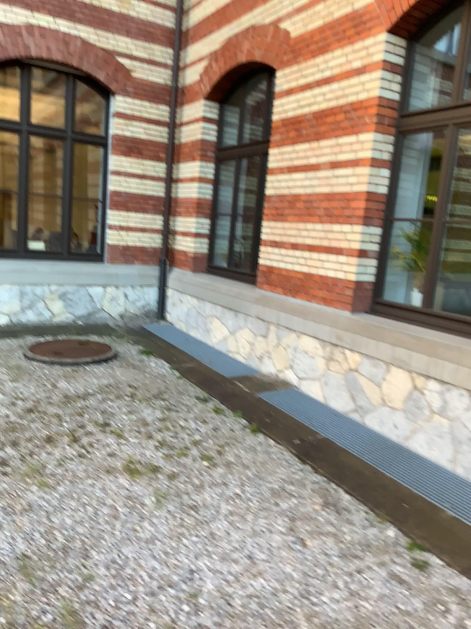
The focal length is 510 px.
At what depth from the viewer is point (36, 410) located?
13.3ft

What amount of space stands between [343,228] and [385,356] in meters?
1.26

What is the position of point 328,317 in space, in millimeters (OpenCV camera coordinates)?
(867, 86, 4738)

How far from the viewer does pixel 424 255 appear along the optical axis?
14.1ft

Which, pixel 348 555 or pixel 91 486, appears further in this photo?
pixel 91 486

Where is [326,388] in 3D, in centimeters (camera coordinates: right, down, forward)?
(84, 74, 474)

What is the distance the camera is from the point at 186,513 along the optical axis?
2863mm

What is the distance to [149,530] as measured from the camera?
2674 mm

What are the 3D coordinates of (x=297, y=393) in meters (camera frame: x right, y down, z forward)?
(0.60, 0.82, 4.97)

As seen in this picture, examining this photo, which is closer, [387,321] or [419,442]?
[419,442]

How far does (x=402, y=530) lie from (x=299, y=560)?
70 cm

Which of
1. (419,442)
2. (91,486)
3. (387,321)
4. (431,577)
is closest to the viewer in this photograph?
(431,577)

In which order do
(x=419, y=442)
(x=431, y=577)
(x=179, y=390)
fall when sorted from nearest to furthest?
1. (x=431, y=577)
2. (x=419, y=442)
3. (x=179, y=390)

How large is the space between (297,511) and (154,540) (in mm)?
861

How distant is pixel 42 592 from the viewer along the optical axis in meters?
2.19

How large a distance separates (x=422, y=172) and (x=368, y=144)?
51 centimetres

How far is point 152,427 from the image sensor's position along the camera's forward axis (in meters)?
3.99

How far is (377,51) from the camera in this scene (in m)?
4.34

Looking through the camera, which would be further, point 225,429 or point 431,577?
point 225,429

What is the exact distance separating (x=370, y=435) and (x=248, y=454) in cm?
106

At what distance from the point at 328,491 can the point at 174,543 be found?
1.13 metres

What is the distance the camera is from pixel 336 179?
15.7 feet

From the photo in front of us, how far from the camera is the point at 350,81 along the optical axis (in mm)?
4570
